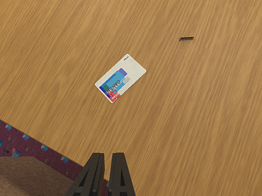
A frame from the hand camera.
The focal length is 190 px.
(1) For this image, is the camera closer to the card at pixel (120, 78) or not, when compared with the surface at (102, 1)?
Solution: yes
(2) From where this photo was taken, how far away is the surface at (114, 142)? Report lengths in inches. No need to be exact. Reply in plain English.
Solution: In camera coordinates, the surface at (114, 142) has a depth of 13 inches.
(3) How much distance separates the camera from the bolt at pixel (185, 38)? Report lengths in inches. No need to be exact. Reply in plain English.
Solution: The bolt at pixel (185, 38) appears at a camera distance of 14 inches.
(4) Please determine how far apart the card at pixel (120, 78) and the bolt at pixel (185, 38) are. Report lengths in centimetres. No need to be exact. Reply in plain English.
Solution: distance from the card at pixel (120, 78) to the bolt at pixel (185, 38) is roughly 14 centimetres
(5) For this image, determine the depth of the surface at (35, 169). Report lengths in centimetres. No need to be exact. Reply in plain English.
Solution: In camera coordinates, the surface at (35, 169) has a depth of 115 centimetres.
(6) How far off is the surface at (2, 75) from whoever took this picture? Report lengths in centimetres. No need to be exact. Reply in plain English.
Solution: The estimated depth of the surface at (2, 75) from the camera is 41 centimetres.
